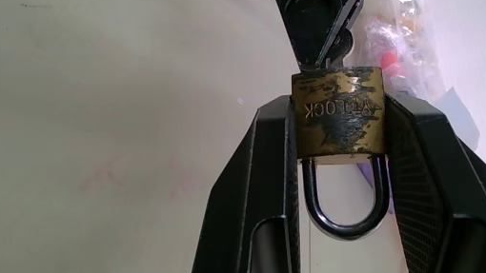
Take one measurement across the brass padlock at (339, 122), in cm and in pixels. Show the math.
True size ≈ 2.1 cm
Edges: (335, 69), (342, 154)
Size in the image = √((342 - 335)² + (154 - 69)²) = 85 px
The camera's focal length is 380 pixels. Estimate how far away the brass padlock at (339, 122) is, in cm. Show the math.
Distance from the camera = focal length · true size / size in the image = 380 · 2.1 / 85 = 9.4 cm
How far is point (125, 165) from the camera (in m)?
0.183
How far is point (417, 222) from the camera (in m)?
0.069
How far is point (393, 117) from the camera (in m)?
0.087
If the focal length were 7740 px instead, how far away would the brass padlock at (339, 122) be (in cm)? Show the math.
Distance from the camera = focal length · true size / size in the image = 7740 · 2.1 / 85 = 191.2 cm
